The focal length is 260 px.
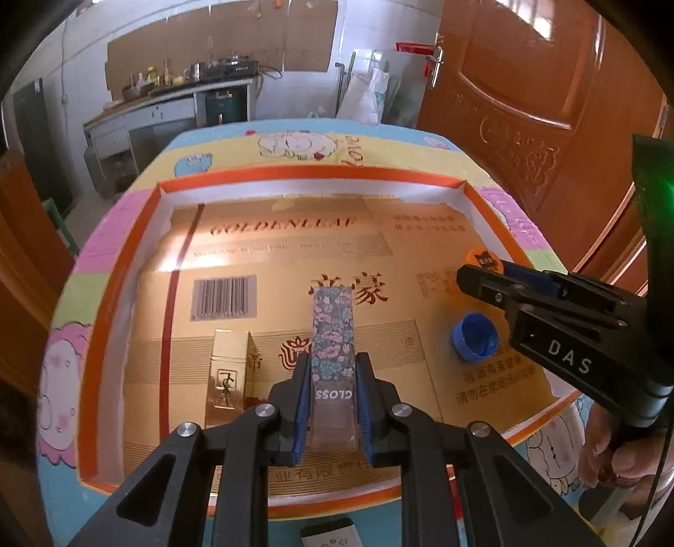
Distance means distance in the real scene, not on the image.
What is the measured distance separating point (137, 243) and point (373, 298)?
0.562 ft

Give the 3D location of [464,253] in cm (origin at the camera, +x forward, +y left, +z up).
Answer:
(19.6, -10.8, 3.3)

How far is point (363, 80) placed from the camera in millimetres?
1048

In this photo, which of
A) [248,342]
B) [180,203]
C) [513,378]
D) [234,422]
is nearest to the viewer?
[234,422]

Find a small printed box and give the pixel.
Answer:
(333, 535)

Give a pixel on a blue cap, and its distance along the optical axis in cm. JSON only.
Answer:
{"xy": [474, 339], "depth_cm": 14.5}

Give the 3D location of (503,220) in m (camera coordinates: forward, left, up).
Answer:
(0.261, -0.209, 0.091)

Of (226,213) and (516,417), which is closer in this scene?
(516,417)

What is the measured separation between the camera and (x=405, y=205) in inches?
8.97

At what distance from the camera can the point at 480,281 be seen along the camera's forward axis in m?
0.136

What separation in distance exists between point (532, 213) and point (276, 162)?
1.938 feet

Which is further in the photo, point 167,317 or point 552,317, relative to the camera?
point 167,317

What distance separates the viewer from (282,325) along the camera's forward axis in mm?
141

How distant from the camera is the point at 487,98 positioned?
48.3 cm

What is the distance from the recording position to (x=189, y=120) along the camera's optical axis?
116.9 centimetres

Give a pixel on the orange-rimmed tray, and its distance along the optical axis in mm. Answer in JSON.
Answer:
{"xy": [295, 177], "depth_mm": 203}

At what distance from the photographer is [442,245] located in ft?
0.650

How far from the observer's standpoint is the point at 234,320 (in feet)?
0.452

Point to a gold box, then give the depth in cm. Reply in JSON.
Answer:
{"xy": [228, 375], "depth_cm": 10.5}

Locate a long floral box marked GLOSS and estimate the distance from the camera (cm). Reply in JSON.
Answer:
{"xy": [333, 337], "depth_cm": 11.7}

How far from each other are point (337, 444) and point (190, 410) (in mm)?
76

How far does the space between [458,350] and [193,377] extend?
0.496 feet
